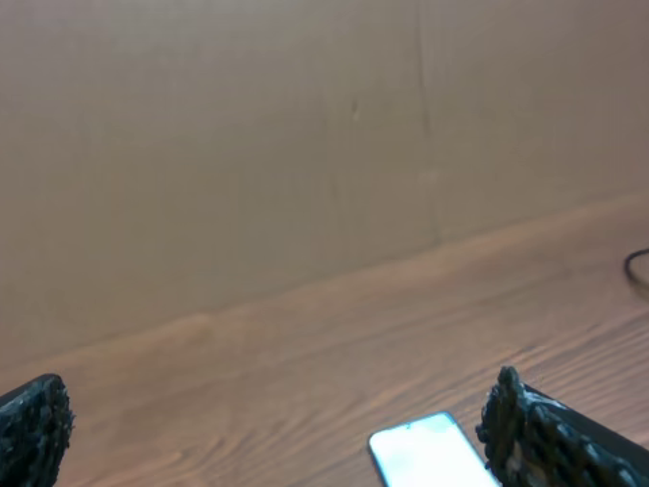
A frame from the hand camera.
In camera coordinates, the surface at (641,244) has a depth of 600 mm.
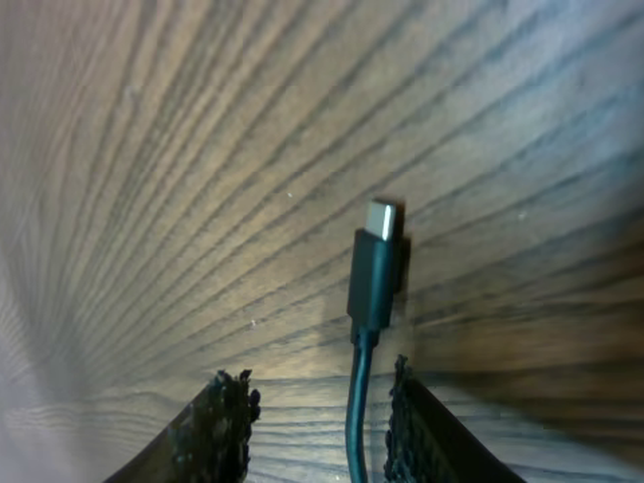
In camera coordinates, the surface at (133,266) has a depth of 194 mm.
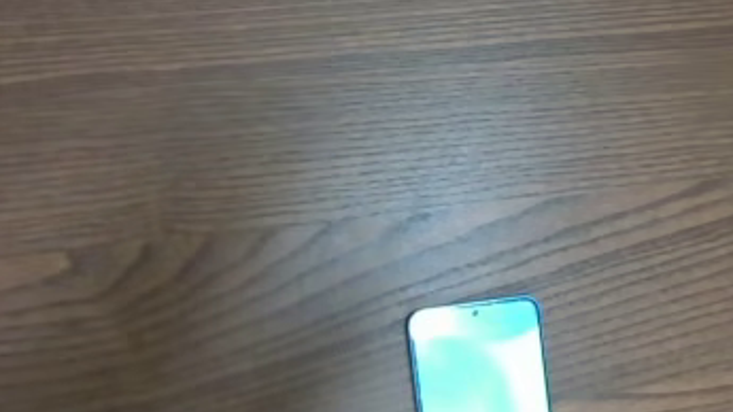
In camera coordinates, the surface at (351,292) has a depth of 386 mm.
